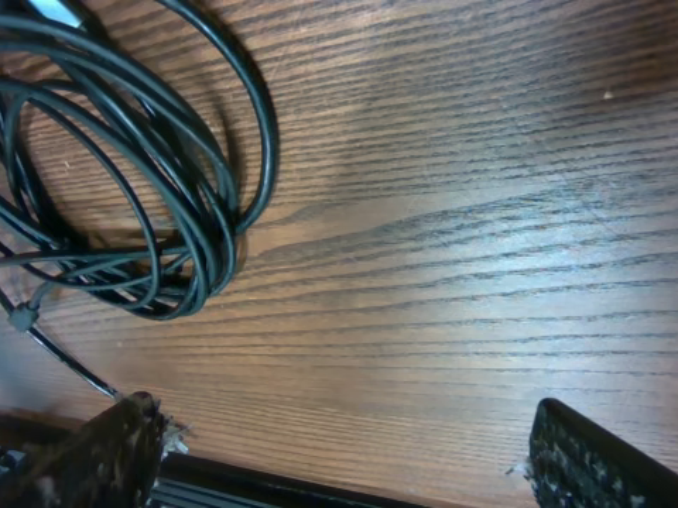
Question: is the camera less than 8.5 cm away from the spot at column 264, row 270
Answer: No.

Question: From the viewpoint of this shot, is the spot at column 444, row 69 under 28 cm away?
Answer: Yes.

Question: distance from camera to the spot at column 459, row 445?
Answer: The camera is 21.5 cm from the spot at column 459, row 445.

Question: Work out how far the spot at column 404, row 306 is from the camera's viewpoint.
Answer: Close to 17.2 cm.

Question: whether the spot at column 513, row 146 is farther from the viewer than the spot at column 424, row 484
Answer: No.

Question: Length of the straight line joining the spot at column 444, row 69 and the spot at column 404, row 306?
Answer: About 8.8 cm.

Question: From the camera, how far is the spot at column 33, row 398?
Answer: Its depth is about 40.4 cm.

